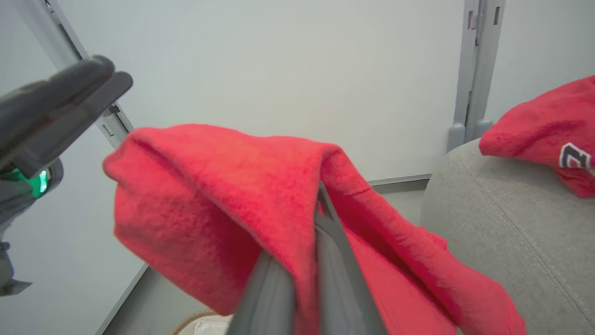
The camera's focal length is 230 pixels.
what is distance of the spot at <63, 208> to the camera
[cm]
49.5 centimetres.
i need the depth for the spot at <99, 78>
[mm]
99 millimetres.
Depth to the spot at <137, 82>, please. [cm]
63.6 centimetres.
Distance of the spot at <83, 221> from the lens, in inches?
20.9 inches.
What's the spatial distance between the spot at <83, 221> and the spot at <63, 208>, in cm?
5.4 centimetres.
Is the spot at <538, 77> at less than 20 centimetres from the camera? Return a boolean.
False
